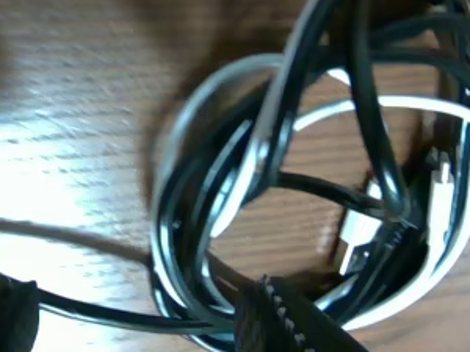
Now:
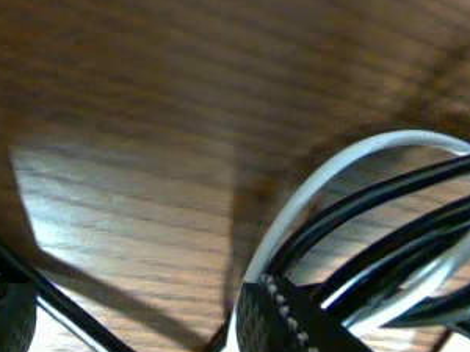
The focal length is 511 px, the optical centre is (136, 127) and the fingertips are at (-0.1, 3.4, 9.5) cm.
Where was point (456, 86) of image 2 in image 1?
[249, 7]
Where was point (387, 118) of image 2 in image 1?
[213, 47]
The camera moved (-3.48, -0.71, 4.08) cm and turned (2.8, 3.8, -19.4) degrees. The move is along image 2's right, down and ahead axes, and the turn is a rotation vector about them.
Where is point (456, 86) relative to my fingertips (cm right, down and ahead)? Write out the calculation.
Same point in image 1: (249, 7)
Lens distortion: small
Corrected for the turn = (249, 7) rotated by (-2.8, -3.8, 19.4) degrees = (242, 72)
Disparity in x = 242 − 456 = -214 px
Pixels from centre = 242 − 136 = 106 px
Depth = (focal length × move right − pixels from centre × move ahead) ÷ disparity = (511 × (-3.48) − 106 × 4.08) ÷ (-214) = (-1778.28 − 432.48) ÷ (-214) = -2210.76 ÷ (-214) = 10.3 cm
Right of the camera = (x − centre x) × depth ÷ focal length = (456 − 136) × 10.3 ÷ 511 = 6.5 cm
Down from the camera = (y − centre y) × depth ÷ focal length = (86 − 127) × 10.3 ÷ 511 = -0.8 cm
Offset = (right, down, depth) − fingertips = (6.5, -0.8, 10.3) − (-0.1, 3.4, 9.5) = (6.6, -4.2, 0.8) cm
Would closing now pinch that exact spot? no
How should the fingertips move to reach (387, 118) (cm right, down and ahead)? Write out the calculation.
Same point in image 1: (213, 47)
Lens distortion: small
Corrected for the turn = (213, 47) rotated by (-2.8, -3.8, 19.4) degrees = (197, 97)
Disparity in x = 197 − 387 = -190 px
Pixels from centre = 197 − 136 = 61 px
Depth = (focal length × move right − pixels from centre × move ahead) ÷ disparity = (511 × (-3.48) − 61 × 4.08) ÷ (-190) = (-1778.28 − 248.88) ÷ (-190) = -2027.16 ÷ (-190) = 10.7 cm
Right of the camera = (x − centre x) × depth ÷ focal length = (387 − 136) × 10.7 ÷ 511 = 5.3 cm
Down from the camera = (y − centre y) × depth ÷ focal length = (118 − 127) × 10.7 ÷ 511 = -0.2 cm
Offset = (right, down, depth) − fingertips = (5.3, -0.2, 10.7) − (-0.1, 3.4, 9.5) = (5.4, -3.6, 1.2) cm
Would closing now pinch that exact spot? no
